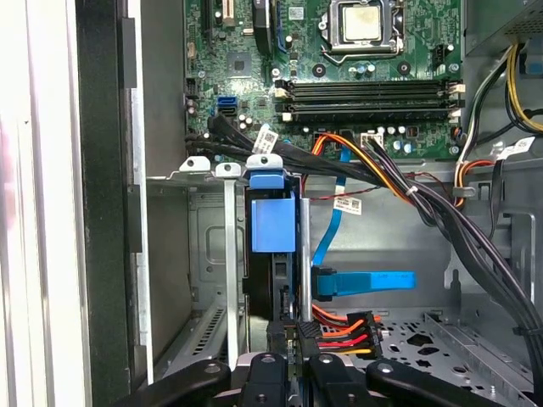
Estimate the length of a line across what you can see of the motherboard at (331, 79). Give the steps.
Real size: about 24.2 cm
Endpoints: (186, 79), (460, 79)
Size in the image = 460 - 186 = 274 px
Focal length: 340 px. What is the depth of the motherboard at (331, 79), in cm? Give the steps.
Depth = focal length * real size / size in the image = 340 * 24.2 / 274 = 30.0 cm
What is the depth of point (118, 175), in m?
0.150
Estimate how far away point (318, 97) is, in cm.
29.4
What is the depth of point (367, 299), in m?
0.326
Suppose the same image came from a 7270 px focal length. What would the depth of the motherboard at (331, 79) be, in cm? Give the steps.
Depth = focal length * real size / size in the image = 7270 * 24.2 / 274 = 642.1 cm
